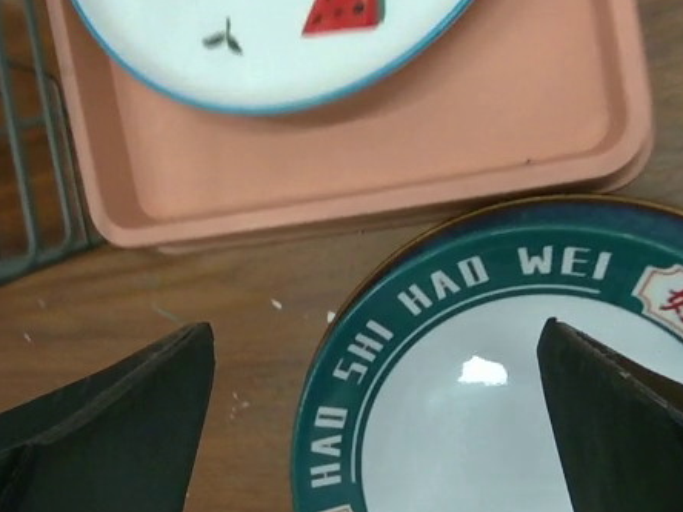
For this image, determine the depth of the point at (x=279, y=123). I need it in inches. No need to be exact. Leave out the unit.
10
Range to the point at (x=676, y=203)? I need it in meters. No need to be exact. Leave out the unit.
0.22
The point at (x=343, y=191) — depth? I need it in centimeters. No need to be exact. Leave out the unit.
25
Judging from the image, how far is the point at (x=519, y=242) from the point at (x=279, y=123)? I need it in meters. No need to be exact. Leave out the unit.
0.11
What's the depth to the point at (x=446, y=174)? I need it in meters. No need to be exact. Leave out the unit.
0.23
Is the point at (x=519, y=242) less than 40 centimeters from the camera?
Yes.
